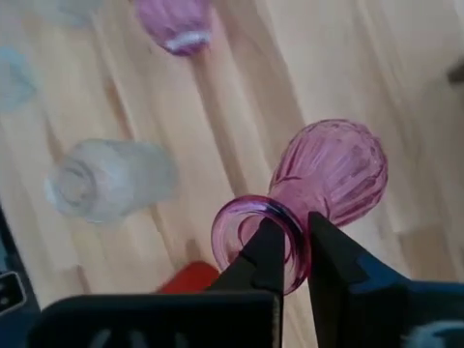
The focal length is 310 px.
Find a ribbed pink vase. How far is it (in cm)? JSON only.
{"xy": [174, 19], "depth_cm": 24.6}
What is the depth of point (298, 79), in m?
0.275
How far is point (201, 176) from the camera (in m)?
0.314
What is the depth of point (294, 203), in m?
0.113
